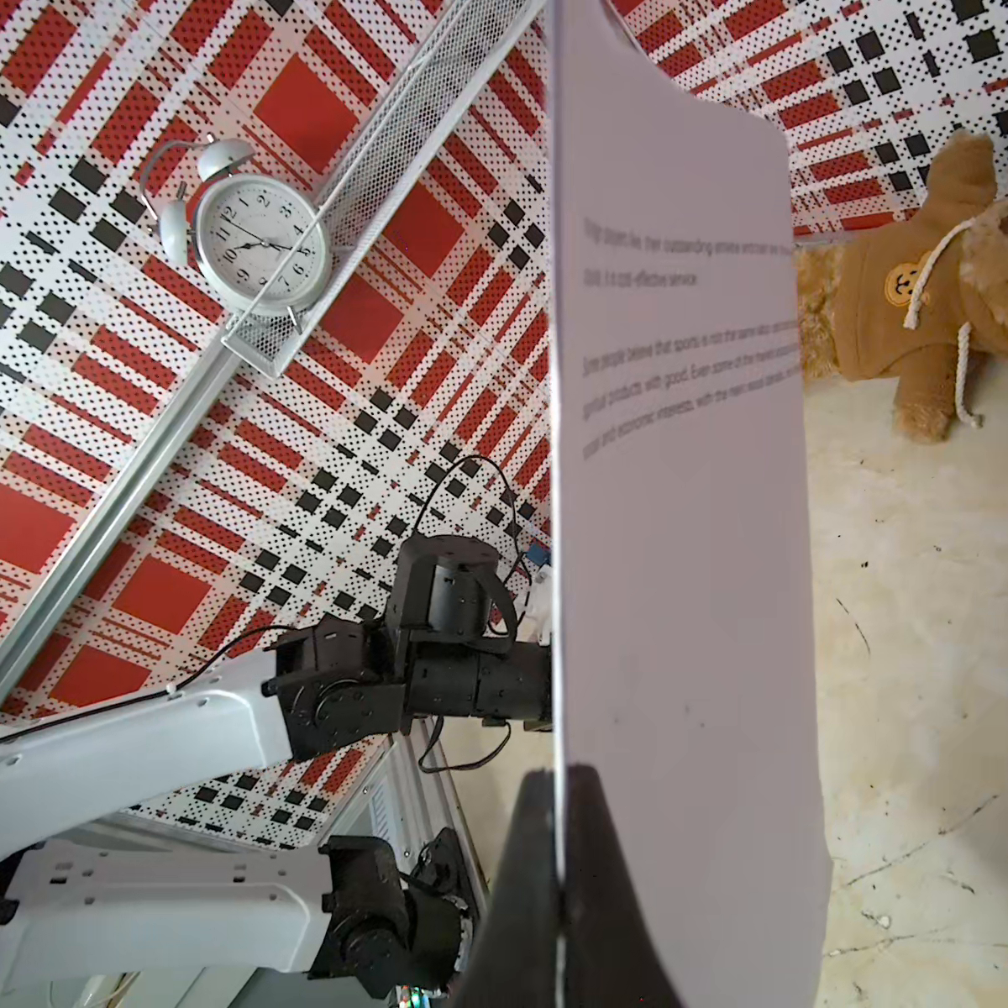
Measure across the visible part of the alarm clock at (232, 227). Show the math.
True size ≈ 9.9 cm
Edge pixels: (197, 268), (275, 179)
Apparent size = √((275 - 197)² + (268 - 179)²) = 118 px
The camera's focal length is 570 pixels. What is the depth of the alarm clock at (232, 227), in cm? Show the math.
Depth = focal length × true size / apparent size = 570 × 9.9 / 118 = 47.8 cm
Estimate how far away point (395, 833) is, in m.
0.659
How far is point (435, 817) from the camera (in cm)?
62.5
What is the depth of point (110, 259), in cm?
52.9
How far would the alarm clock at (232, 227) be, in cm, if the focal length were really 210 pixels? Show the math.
Depth = focal length × true size / apparent size = 210 × 9.9 / 118 = 17.6 cm
